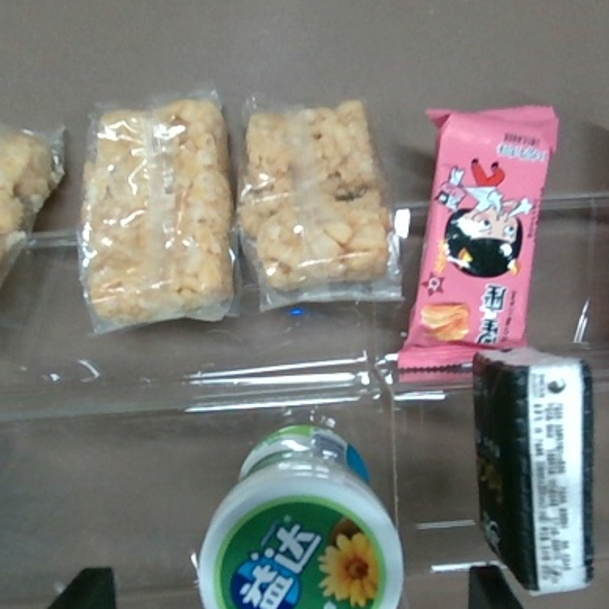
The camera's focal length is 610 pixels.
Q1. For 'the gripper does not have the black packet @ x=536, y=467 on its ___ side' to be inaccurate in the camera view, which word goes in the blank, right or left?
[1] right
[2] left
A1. 1

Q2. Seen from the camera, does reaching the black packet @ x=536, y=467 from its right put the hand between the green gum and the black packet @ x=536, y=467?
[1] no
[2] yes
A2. 1

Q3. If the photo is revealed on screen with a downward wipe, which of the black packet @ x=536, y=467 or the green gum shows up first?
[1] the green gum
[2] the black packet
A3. 2

